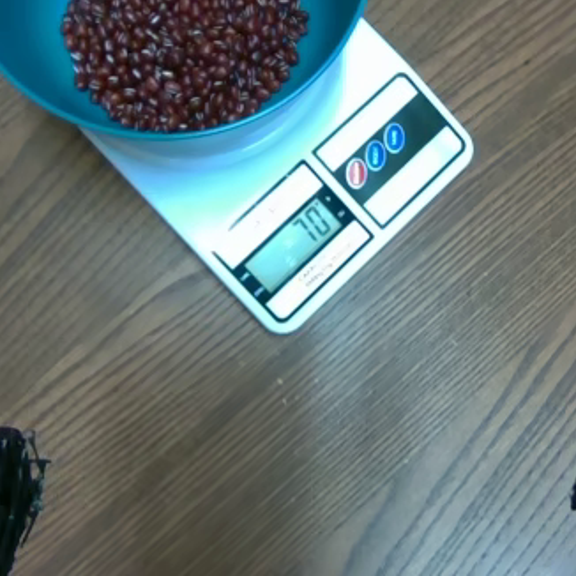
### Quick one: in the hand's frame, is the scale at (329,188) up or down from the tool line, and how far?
The TCP, moving up or down in the gripper's own frame to center on the scale at (329,188), needs to go 0.027 m down.

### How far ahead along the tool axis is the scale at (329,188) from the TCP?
The approach-axis offset between the TCP and the scale at (329,188) is 0.217 m.

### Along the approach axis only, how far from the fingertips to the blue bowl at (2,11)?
The gripper's remaining advance to be level with the blue bowl at (2,11) is 0.188 m.

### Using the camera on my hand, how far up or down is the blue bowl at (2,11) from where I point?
In the wrist camera image, the vertical offset of the blue bowl at (2,11) from the gripper's pointing line is 0.061 m up.

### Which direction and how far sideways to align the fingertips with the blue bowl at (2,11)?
The off-center distance of the blue bowl at (2,11) from the gripper centerline is 0.130 m to the left.

